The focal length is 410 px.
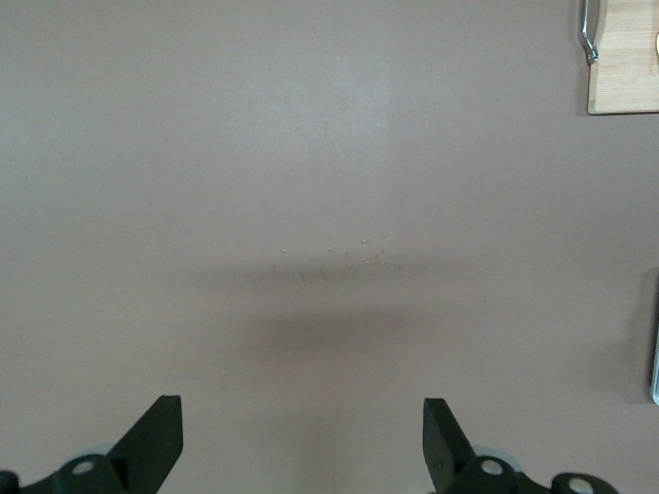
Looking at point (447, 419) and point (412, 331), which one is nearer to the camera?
point (447, 419)

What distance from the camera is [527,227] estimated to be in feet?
1.794

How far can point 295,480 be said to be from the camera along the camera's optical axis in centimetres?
62.1

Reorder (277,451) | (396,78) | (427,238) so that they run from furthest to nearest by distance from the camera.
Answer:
(277,451)
(427,238)
(396,78)

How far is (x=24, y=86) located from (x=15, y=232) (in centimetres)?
19.5

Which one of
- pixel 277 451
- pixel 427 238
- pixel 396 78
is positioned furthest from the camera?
pixel 277 451

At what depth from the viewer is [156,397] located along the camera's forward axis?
60.1cm

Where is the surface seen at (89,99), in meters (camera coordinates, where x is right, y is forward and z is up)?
(-0.311, 0.530, 0.191)

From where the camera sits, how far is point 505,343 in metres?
0.575

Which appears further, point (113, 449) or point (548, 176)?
point (548, 176)

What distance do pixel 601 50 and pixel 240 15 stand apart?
44.7cm

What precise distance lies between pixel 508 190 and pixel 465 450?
48.7cm

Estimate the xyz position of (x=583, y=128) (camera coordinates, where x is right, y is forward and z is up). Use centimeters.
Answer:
(32.6, 52.3, 15.2)

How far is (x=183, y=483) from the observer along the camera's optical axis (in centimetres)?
62.6

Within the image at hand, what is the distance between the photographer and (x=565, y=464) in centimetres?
60.5

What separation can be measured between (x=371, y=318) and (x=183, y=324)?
0.267 m

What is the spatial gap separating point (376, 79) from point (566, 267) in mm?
358

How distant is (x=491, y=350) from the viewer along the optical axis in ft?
1.895

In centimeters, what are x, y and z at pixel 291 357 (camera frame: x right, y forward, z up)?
(-5.4, 58.6, -15.8)

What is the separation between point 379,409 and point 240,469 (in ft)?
0.765

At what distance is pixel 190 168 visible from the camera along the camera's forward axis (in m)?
0.543

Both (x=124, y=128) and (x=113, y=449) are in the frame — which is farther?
(x=124, y=128)

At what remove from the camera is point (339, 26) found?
50.8 cm
